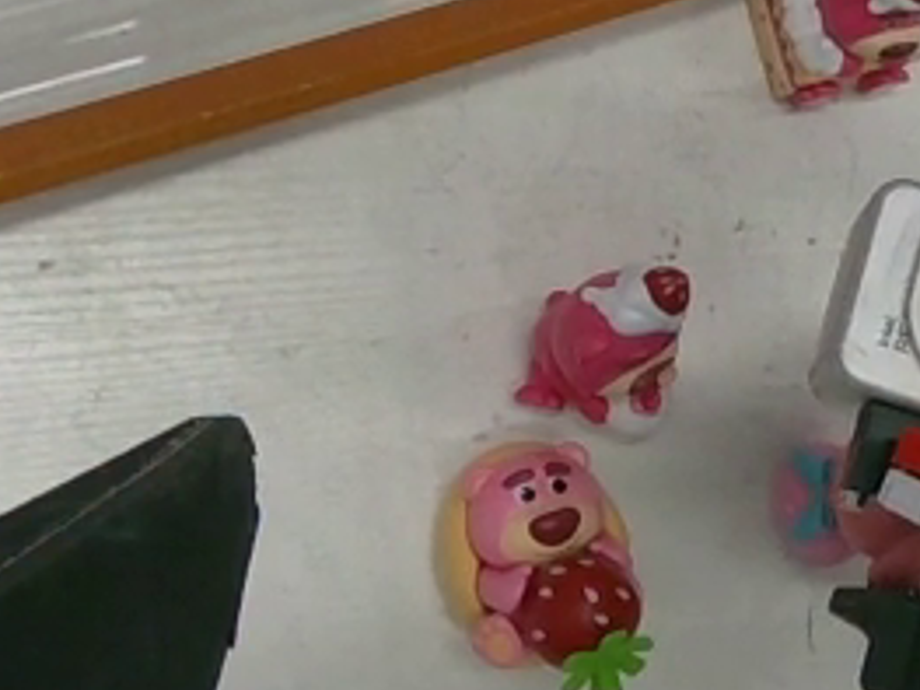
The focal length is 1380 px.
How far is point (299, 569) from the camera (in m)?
0.370
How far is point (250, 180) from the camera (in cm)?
37.7
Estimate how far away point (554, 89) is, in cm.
41.5
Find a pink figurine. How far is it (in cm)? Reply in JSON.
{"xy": [599, 355], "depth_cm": 35.8}
